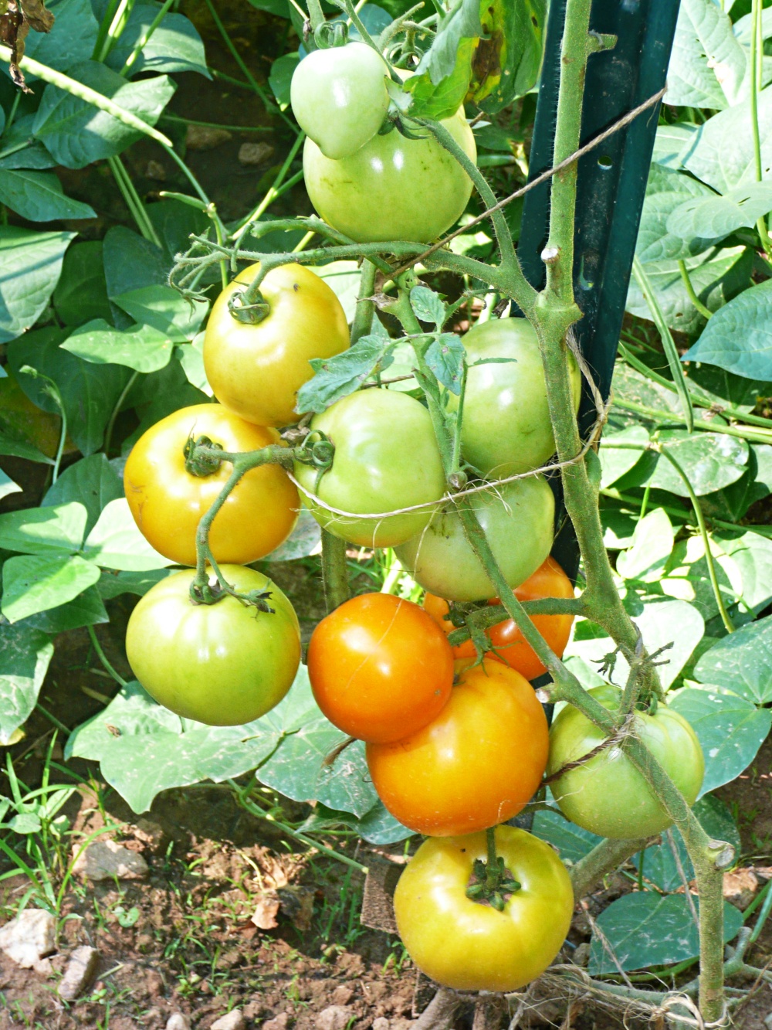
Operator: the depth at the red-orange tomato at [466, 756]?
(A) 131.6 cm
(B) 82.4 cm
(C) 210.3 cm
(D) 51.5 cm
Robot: (D)
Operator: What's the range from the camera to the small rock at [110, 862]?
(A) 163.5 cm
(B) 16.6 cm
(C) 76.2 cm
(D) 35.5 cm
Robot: (C)
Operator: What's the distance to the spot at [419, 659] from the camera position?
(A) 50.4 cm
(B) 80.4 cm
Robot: (A)
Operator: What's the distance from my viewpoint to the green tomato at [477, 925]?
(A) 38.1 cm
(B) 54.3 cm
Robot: (B)
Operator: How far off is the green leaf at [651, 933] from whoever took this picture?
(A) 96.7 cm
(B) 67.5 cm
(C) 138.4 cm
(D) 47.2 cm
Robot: (B)
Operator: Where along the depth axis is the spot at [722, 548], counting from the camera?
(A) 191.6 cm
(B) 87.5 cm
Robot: (B)
